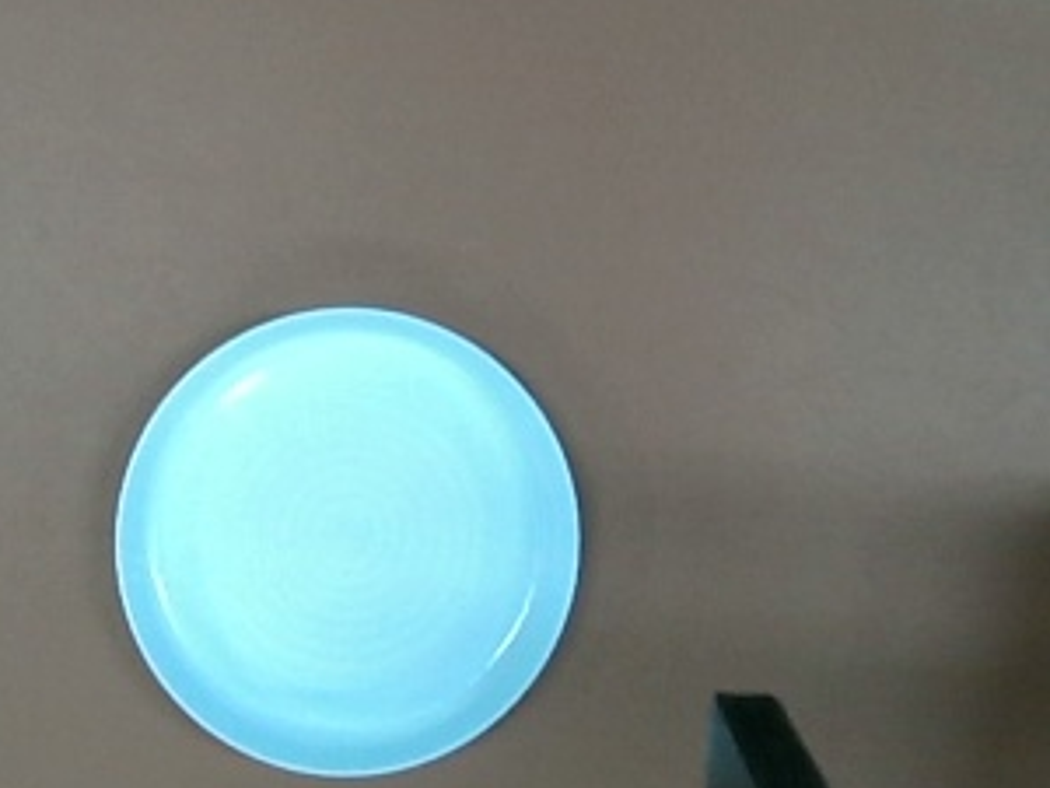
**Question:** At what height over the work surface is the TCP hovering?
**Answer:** 40 cm

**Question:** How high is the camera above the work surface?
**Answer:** 57 cm

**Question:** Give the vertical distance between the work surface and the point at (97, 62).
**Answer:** 0 cm

